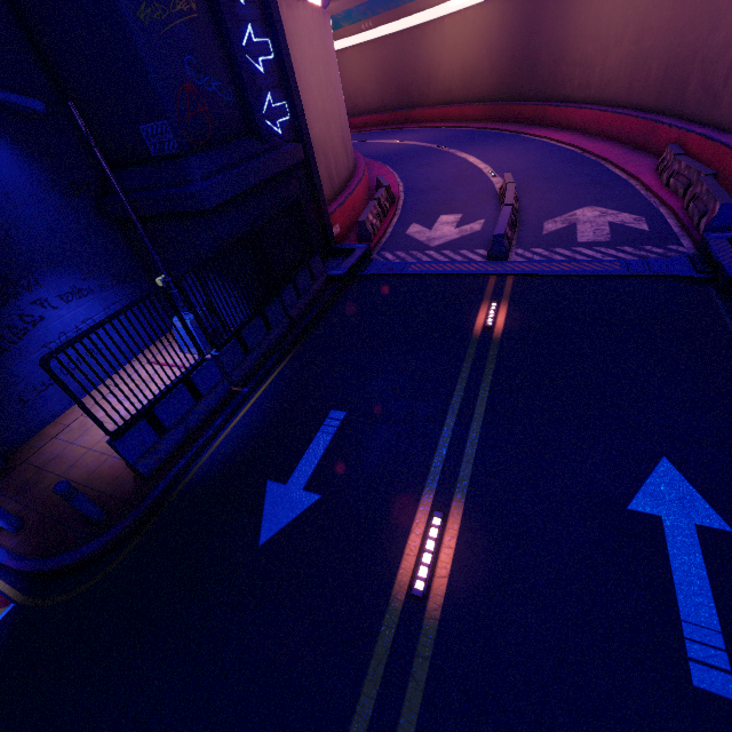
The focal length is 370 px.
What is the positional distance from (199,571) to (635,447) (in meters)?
7.10

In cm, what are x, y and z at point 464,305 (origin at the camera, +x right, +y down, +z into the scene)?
(269, -164, 997)

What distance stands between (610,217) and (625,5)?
14234mm

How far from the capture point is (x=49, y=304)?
28.7 ft

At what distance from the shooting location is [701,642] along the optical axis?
3961mm

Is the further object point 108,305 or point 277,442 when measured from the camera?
point 108,305

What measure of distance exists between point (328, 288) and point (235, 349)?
14.4 feet

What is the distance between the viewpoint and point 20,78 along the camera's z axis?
7852mm

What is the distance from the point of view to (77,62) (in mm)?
7875

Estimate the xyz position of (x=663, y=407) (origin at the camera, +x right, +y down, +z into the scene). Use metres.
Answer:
(5.14, 0.72, 6.32)

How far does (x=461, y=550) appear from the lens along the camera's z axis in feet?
16.9

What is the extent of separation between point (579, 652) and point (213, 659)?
4413 mm

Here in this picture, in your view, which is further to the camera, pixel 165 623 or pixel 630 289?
pixel 630 289

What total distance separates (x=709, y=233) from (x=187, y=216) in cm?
1343

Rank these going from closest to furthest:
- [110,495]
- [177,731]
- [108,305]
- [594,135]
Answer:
[177,731] → [110,495] → [108,305] → [594,135]

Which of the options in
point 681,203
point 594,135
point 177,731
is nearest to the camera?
point 177,731

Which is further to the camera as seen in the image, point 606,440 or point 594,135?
point 594,135

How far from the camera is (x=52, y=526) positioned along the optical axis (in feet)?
21.5

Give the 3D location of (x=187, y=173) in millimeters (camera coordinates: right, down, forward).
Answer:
(-4058, -4369, 8297)

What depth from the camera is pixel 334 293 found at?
38.5ft

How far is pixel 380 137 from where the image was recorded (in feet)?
120

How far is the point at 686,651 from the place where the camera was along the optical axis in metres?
3.93

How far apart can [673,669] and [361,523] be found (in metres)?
3.86
